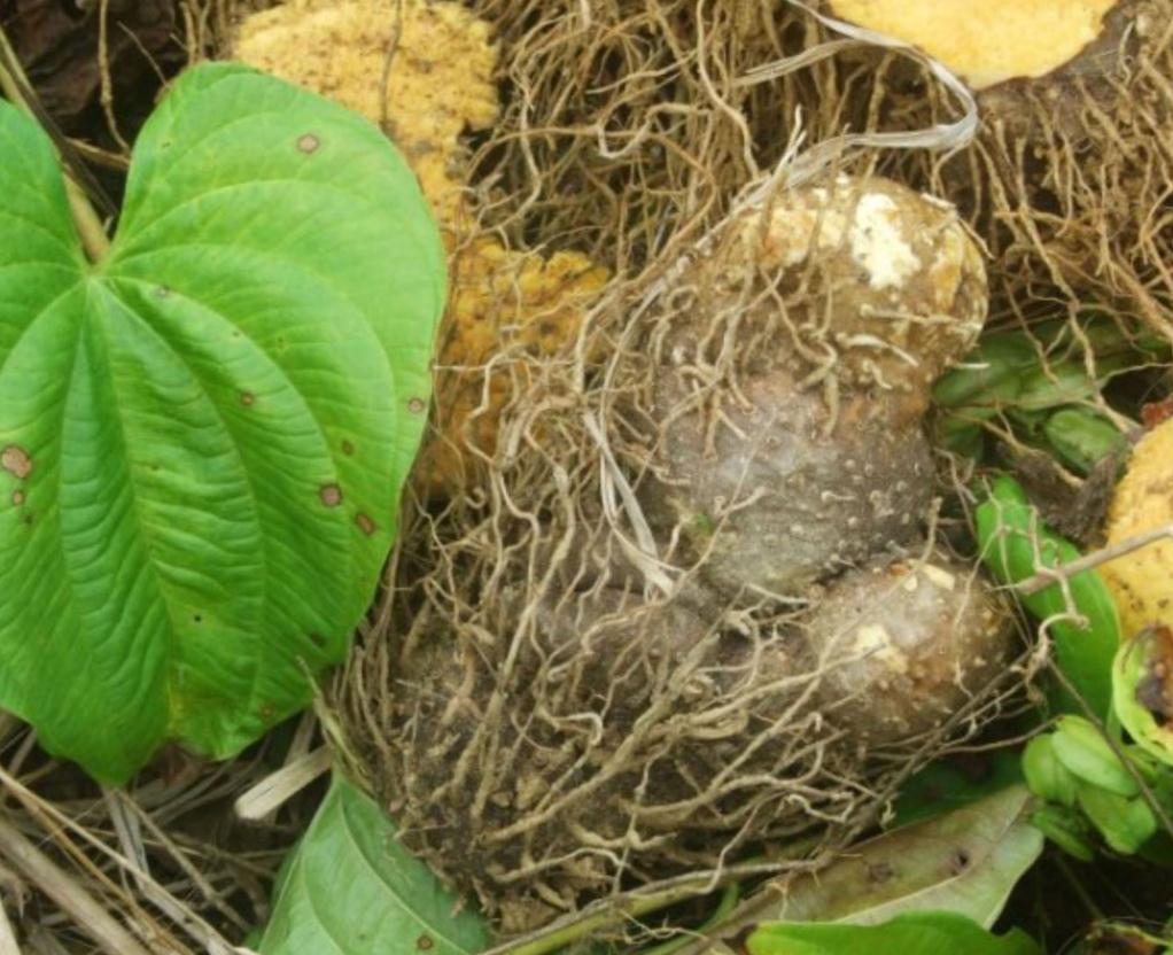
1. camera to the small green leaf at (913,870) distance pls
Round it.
Maybe 60 centimetres.
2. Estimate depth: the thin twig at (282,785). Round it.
I'd say 64 centimetres.
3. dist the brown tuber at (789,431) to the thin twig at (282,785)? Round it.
Somewhere around 15 centimetres.
